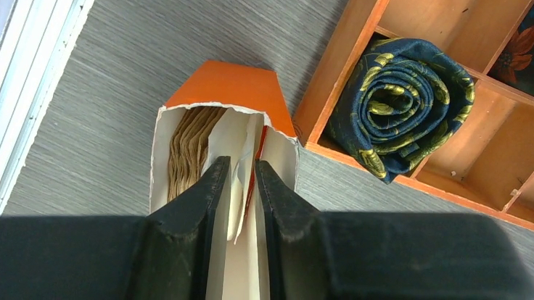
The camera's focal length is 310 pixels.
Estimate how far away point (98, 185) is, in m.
0.268
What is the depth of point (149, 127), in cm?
25.2
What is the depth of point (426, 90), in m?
0.207
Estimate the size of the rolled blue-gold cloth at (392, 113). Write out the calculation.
Actual size: about 8.2 cm
Edge pixels: (355, 159), (442, 52)
Apparent size = sqrt((442 - 355)^2 + (159 - 52)^2) = 138 px
